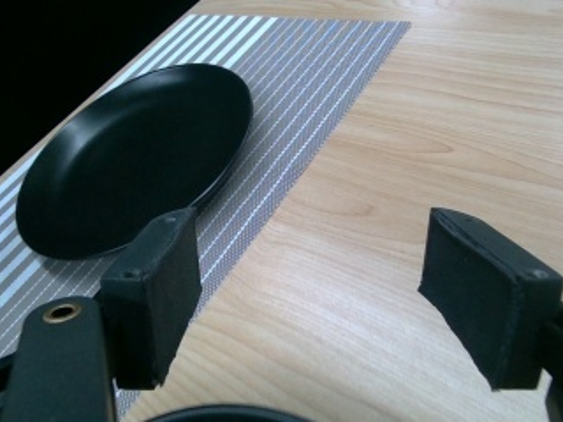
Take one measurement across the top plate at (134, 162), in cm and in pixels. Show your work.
Actual span ≈ 20.8 cm
Edges: (16, 221), (251, 98)
Apparent span = √((251 − 16)² + (221 − 98)²) = 265 px
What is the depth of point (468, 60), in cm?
28.7
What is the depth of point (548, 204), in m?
0.20
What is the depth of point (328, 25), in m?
0.38
